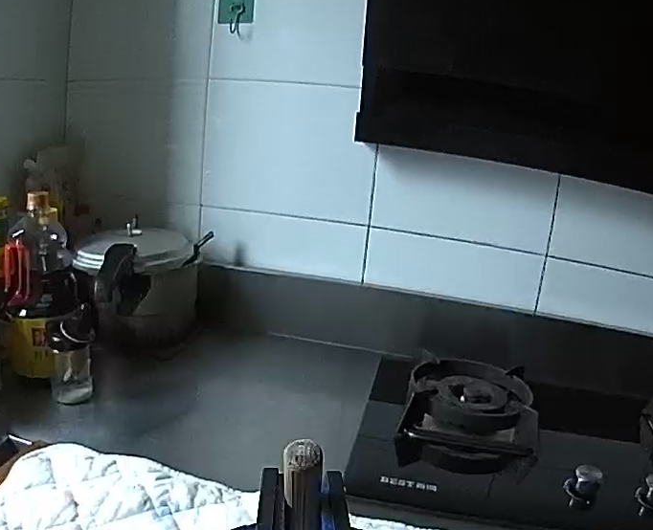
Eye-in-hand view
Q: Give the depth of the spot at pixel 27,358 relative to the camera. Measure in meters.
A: ~0.813 meters
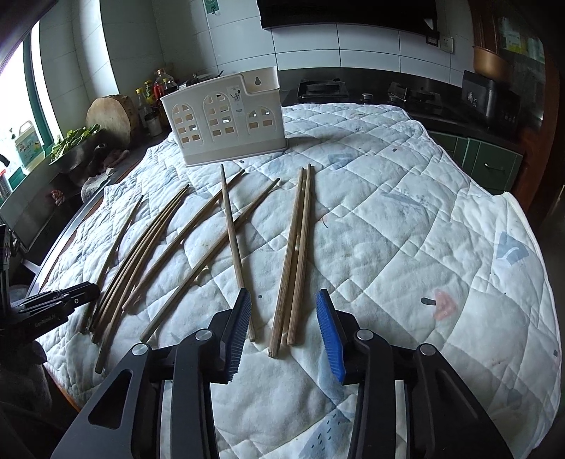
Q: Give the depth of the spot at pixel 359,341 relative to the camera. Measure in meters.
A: ~0.072 meters
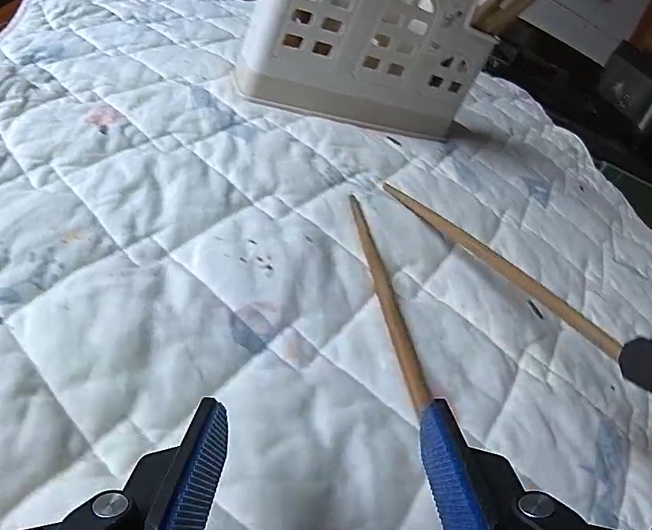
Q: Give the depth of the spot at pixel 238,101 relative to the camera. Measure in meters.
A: ~0.343 meters
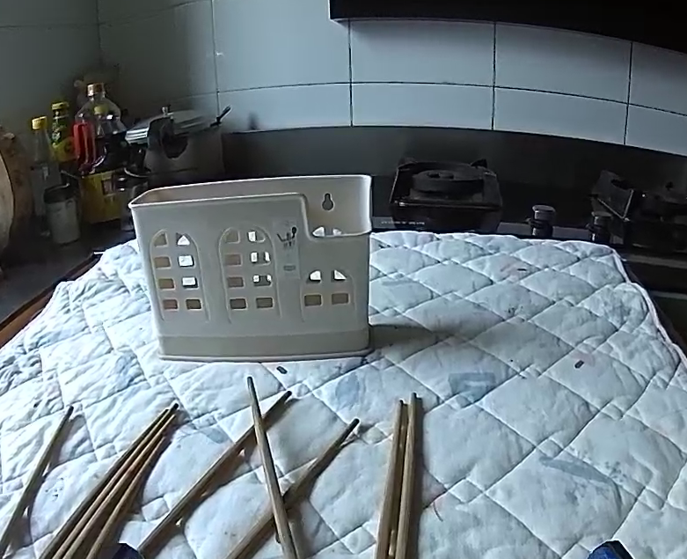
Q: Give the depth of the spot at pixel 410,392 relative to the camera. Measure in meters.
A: ~0.414 meters
